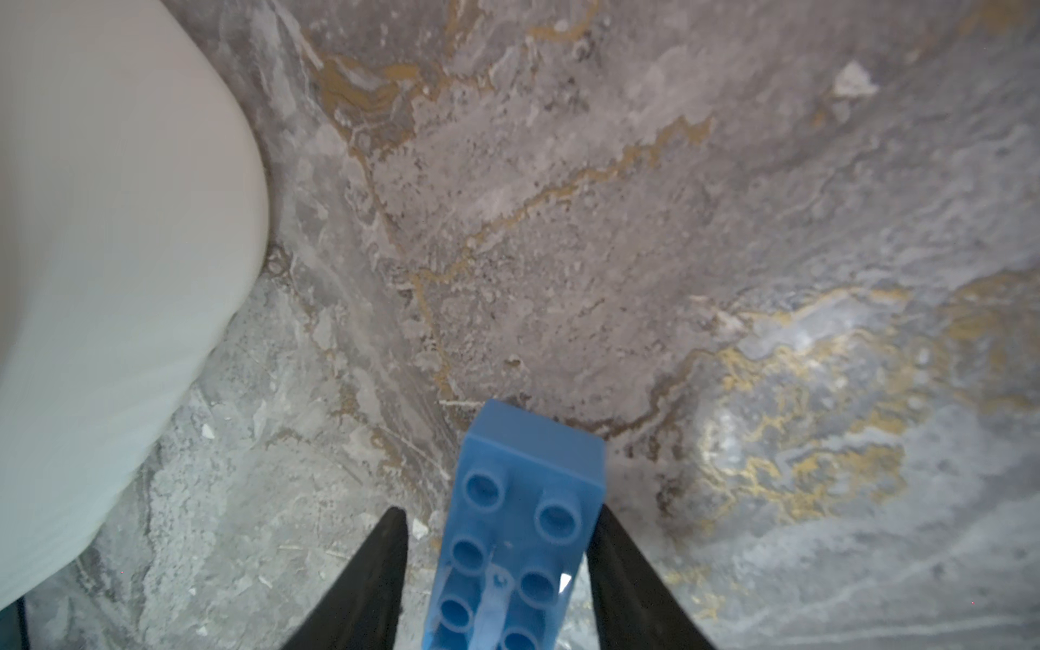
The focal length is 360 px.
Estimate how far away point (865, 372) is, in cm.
7.4
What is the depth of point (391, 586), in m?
0.076
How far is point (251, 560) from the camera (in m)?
0.139
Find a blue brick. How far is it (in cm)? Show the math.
Location: (528, 488)
Opposite edges: (447, 522), (584, 550)
Apparent size = sqrt((584 - 447)^2 + (550 - 522)^2) = 140 px
Physical size: about 3.2 cm
Depth = focal length * physical size / apparent size = 360 * 3.2 / 140 = 8.2 cm
